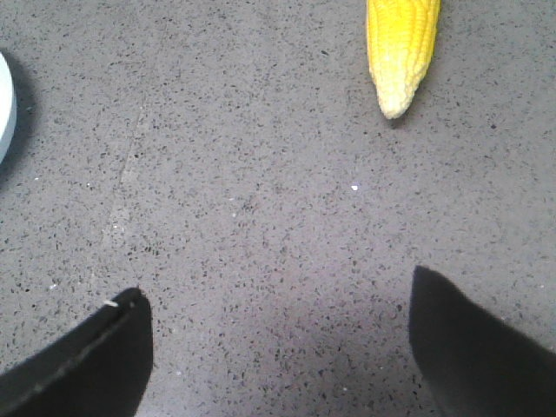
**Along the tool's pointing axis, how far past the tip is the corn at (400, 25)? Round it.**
Close to 0.20 m.

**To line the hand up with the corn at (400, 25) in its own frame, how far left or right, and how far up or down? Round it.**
It's 0.08 m to the right and 0.08 m up in the gripper's frame.

